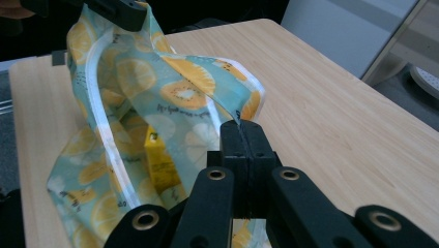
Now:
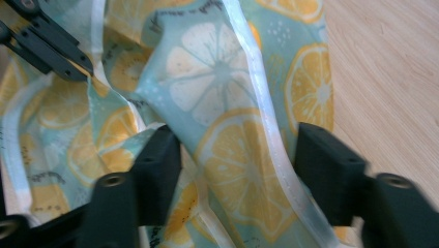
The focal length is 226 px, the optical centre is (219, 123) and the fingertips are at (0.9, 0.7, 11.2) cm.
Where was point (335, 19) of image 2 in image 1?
[272, 99]
